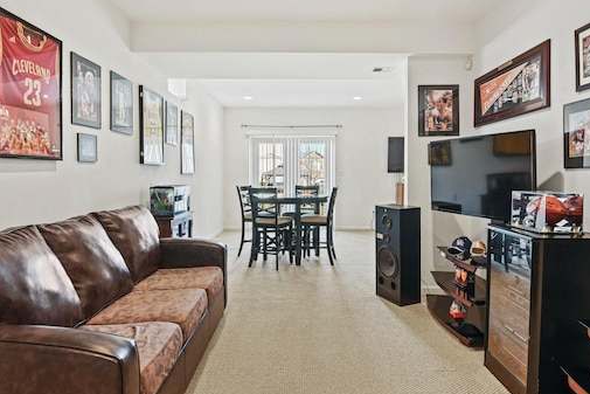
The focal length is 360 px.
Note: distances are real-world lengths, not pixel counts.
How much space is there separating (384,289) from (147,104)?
2969mm

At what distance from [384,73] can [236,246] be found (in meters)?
3.49

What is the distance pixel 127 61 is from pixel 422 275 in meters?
3.49

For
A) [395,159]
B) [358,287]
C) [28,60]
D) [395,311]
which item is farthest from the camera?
[395,159]

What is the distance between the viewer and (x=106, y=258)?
2149 mm

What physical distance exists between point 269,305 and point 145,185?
1.72 metres

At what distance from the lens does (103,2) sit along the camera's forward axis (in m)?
2.87

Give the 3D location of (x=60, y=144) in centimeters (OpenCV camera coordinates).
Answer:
(-150, -34, 231)

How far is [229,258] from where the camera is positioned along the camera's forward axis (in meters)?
5.03

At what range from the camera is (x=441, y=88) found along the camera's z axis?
348 centimetres

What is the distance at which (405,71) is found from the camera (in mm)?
3610

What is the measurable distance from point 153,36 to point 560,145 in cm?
343

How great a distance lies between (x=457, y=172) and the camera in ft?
9.45

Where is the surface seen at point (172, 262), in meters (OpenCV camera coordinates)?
(-0.98, 0.52, 2.92)

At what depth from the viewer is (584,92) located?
2095 millimetres

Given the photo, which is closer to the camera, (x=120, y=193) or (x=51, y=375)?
(x=51, y=375)

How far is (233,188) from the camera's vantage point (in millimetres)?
7596

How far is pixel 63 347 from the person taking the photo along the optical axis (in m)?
1.20

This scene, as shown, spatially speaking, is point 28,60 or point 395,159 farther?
point 395,159

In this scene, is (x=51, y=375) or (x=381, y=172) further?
(x=381, y=172)

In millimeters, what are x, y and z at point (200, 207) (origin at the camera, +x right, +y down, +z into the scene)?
(-1488, 160, 5714)

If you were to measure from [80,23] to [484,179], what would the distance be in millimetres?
3125

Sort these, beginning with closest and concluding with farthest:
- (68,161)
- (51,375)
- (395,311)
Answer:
(51,375) → (68,161) → (395,311)
